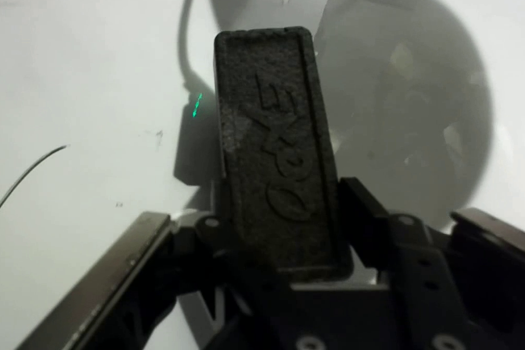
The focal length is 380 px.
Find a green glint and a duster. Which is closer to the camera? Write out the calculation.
Green glint: pixel (197, 105), depth ≈ 23.6 cm
Duster: pixel (270, 126), depth ≈ 16.5 cm
Compare the depths: 16.5 < 23.6
Closer: duster
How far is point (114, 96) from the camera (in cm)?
24.0
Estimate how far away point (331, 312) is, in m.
0.088
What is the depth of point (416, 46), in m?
0.252
